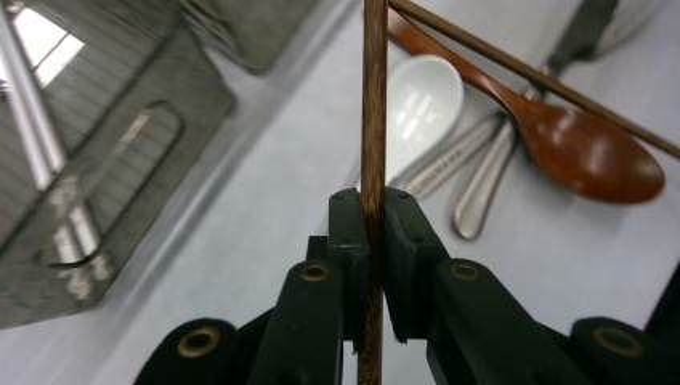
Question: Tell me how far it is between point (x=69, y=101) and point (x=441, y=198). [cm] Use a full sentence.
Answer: The segment joining point (x=69, y=101) and point (x=441, y=198) has a length of 23.4 cm.

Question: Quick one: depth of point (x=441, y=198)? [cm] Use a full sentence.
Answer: The range from the camera to point (x=441, y=198) is 19.7 cm.

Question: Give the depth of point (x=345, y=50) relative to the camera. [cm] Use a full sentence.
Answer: The depth of point (x=345, y=50) is 21.7 cm.

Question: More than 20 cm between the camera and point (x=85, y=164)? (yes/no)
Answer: no

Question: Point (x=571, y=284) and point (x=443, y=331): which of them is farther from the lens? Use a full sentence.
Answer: Depth comparison of point (x=571, y=284) and point (x=443, y=331): the farther is point (x=571, y=284).

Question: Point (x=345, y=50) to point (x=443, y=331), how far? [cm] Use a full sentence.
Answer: Point (x=443, y=331) lies at a distance from point (x=345, y=50) of about 18.9 cm.

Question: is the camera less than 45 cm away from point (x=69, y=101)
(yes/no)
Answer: yes

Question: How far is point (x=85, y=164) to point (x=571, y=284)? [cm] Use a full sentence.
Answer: The vector from point (x=85, y=164) to point (x=571, y=284) has a length of 23.7 cm.

